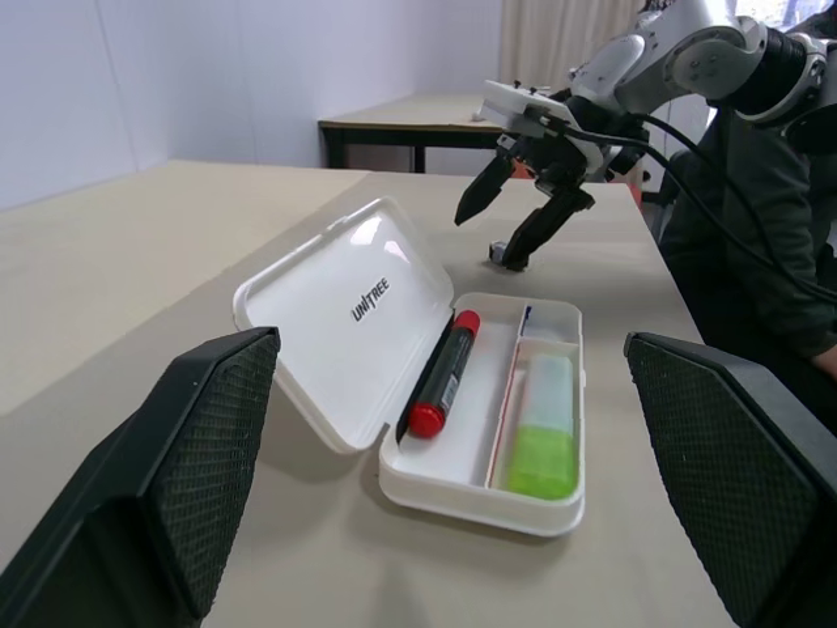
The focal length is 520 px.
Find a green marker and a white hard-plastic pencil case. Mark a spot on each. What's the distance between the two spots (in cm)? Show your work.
Green marker: at (544, 470), depth ≈ 22.2 cm
White hard-plastic pencil case: at (358, 334), depth ≈ 27.3 cm
Offset in the image plane ≈ 10.3 cm
Depth offset = 27.3 − 22.2 = 5.1 cm
Distance = √(offset in the image plane² + depth offset²) = √(10.3² + 5.1²) = 11.5 cm
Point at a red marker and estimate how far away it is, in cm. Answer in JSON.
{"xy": [428, 415], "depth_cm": 25.4}
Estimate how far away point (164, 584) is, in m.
0.062
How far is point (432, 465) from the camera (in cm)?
24.1
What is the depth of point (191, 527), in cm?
6.5
